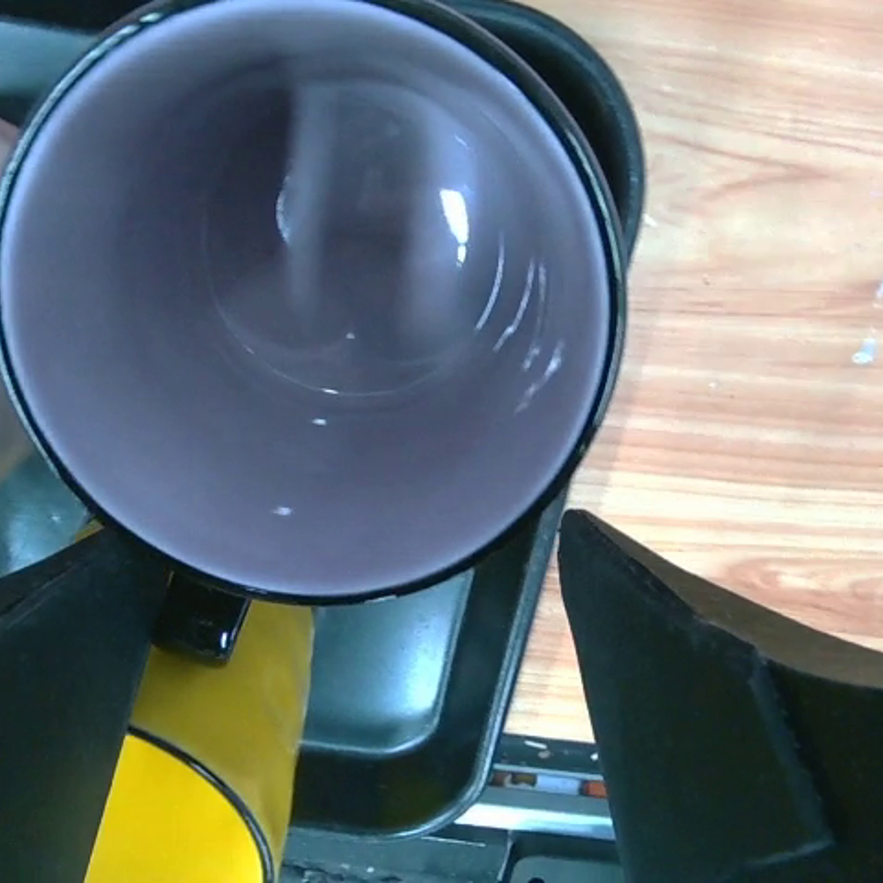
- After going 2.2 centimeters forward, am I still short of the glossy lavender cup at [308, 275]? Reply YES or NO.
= YES
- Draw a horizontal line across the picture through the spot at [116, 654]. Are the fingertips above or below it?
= above
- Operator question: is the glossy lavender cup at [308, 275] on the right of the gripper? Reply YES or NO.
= NO
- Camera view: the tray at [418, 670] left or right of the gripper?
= right
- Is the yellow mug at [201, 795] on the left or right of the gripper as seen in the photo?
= left
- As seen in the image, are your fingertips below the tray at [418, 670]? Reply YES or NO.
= NO
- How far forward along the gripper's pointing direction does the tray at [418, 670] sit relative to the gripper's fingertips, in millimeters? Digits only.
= 11
